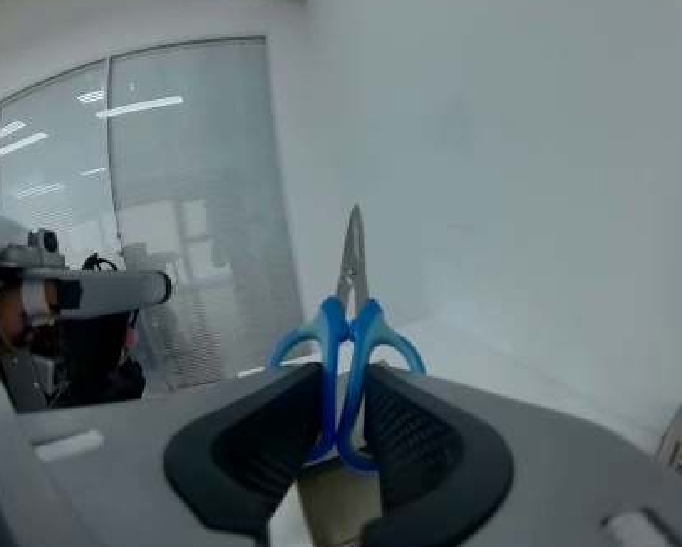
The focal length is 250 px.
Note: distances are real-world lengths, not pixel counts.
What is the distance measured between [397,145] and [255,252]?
1089 millimetres

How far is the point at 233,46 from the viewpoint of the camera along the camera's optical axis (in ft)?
3.830

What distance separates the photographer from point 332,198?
4.863 ft

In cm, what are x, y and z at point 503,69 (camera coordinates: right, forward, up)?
(29.7, 32.3, 35.9)

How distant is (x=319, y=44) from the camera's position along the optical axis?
1.066 meters

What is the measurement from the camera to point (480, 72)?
14.61 inches

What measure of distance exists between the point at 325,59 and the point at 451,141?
1.008 meters

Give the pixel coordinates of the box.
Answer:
(337, 522)

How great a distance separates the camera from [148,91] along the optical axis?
109.2cm

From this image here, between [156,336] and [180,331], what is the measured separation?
0.557ft

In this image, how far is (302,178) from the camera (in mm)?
1454

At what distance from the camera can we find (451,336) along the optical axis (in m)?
0.648

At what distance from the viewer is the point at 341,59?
891 mm

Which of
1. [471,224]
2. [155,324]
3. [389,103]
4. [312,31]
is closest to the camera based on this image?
[471,224]

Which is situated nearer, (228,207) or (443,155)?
(443,155)

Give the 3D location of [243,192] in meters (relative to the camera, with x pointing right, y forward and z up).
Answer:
(-0.584, 1.405, 0.477)

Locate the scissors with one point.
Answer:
(349, 307)

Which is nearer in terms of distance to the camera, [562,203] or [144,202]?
[562,203]

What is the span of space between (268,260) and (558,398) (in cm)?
148.0
